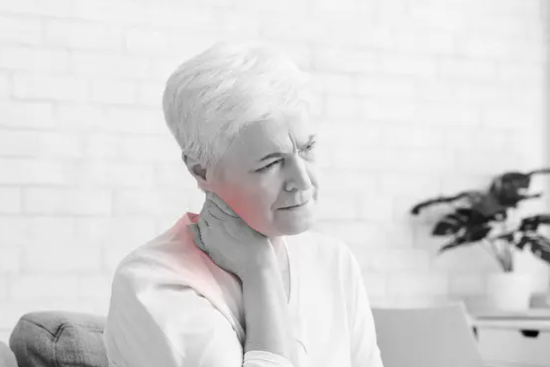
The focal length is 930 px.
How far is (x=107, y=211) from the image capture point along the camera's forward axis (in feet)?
11.6

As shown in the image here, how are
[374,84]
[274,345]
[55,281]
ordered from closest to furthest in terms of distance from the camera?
[274,345] → [55,281] → [374,84]

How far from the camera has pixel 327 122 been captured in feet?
13.0

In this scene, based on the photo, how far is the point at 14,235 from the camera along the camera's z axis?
3.37m

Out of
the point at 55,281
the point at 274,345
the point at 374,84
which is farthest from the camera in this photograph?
the point at 374,84

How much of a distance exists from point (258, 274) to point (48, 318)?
32.9 inches

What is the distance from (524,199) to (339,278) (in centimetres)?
273

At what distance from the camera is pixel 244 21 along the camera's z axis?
382cm

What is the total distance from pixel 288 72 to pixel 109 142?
217 cm

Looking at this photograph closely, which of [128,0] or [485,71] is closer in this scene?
[128,0]

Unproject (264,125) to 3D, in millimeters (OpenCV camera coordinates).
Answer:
(-17, -89, 1427)

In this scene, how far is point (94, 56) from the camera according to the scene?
3.52 meters

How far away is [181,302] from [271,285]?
148mm

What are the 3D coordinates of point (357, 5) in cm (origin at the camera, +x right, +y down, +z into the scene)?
(36, -78, 407)

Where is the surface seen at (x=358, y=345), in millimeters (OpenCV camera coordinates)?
(151, 295, 1694)

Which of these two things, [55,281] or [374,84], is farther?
[374,84]

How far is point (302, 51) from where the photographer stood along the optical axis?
3931 millimetres

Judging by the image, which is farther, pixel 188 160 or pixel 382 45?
pixel 382 45

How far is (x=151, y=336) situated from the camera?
1.37 metres

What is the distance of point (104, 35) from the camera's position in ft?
11.6

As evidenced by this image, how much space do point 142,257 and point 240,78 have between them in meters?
0.32

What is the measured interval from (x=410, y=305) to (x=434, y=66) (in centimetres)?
109

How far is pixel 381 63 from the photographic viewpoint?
13.5 feet
